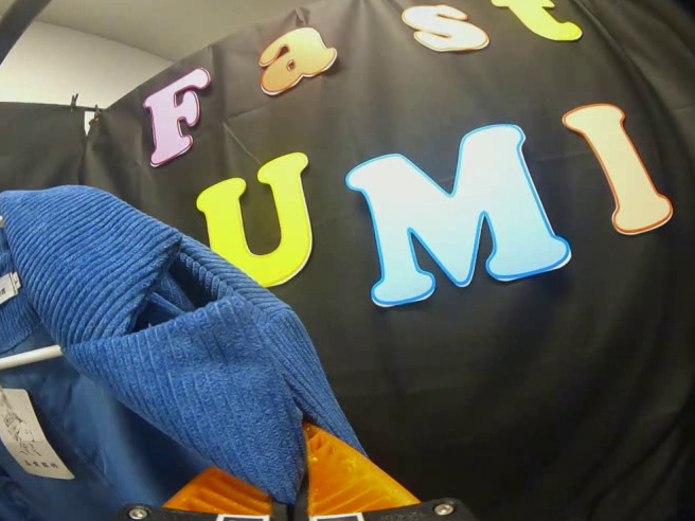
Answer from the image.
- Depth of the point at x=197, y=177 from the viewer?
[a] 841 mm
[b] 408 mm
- [a] 841 mm
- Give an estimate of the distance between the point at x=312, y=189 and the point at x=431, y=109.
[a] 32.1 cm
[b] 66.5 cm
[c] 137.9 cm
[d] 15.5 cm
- [a] 32.1 cm
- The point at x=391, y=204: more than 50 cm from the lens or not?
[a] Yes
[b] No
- [a] Yes
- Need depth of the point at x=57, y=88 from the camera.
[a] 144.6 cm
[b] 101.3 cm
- [b] 101.3 cm
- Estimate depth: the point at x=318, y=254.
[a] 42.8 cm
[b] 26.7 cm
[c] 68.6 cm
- [c] 68.6 cm
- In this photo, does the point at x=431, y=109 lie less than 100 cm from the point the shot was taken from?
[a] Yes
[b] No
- [a] Yes
